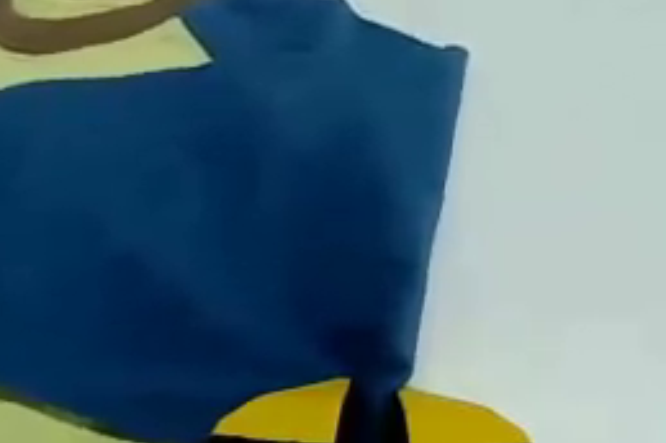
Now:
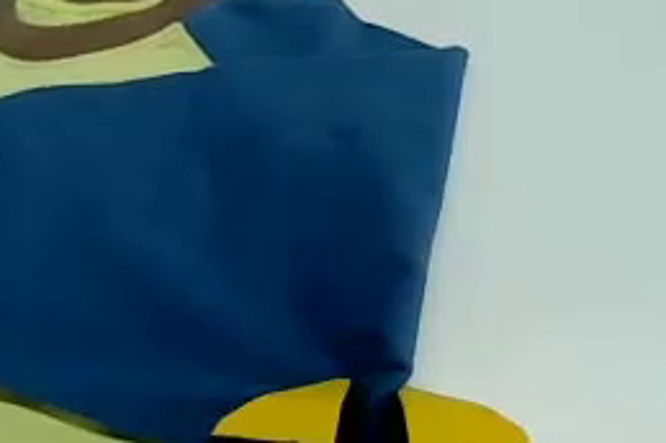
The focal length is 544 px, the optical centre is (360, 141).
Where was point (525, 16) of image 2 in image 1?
[524, 17]
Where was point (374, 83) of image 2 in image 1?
[373, 82]
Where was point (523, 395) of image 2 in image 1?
[521, 395]
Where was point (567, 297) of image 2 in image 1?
[564, 298]
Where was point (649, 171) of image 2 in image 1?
[646, 173]
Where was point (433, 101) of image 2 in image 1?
[433, 101]
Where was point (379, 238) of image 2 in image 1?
[378, 237]
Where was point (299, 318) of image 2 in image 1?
[299, 317]
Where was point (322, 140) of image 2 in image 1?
[321, 138]
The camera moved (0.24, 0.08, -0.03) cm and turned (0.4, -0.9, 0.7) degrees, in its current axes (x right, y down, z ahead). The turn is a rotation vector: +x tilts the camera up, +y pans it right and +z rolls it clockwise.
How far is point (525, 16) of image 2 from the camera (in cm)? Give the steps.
Match in image 1: (524, 17)
Lens distortion: too large to triangulate
Estimated depth ≈ 22.0 cm
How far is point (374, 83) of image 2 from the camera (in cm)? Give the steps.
Match in image 1: (373, 82)
Lens distortion: small
With the camera's turn undone = (373, 82) rotated by (-0.4, 0.9, -0.7) degrees = (381, 86)
Shift in x = 381 - 374 = 7 px, too small to triangulate
Estimated depth ≈ 18.5 cm
